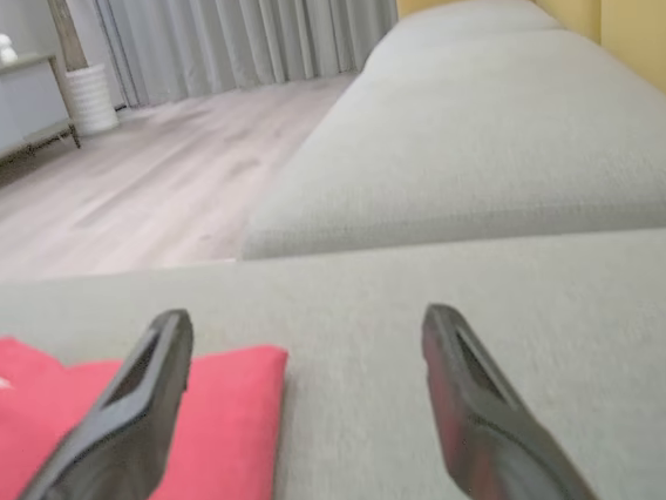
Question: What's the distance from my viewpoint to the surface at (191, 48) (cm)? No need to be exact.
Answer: The camera sees the surface at (191, 48) at a depth of 384 cm.

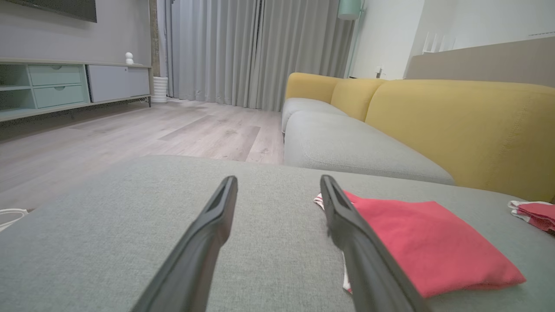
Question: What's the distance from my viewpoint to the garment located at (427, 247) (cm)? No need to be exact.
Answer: The camera sees the garment located at (427, 247) at a depth of 23 cm.

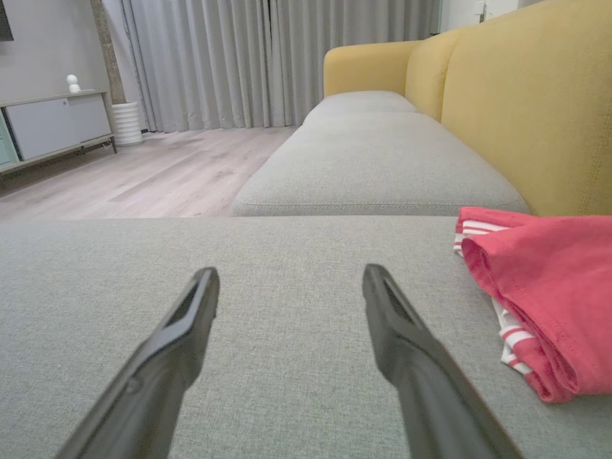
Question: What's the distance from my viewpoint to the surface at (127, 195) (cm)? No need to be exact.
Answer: The camera sees the surface at (127, 195) at a depth of 188 cm.

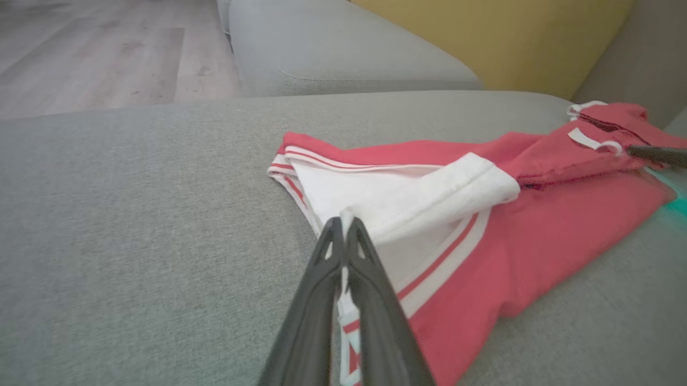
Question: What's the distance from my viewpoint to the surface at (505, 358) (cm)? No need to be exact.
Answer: The camera sees the surface at (505, 358) at a depth of 14 cm.

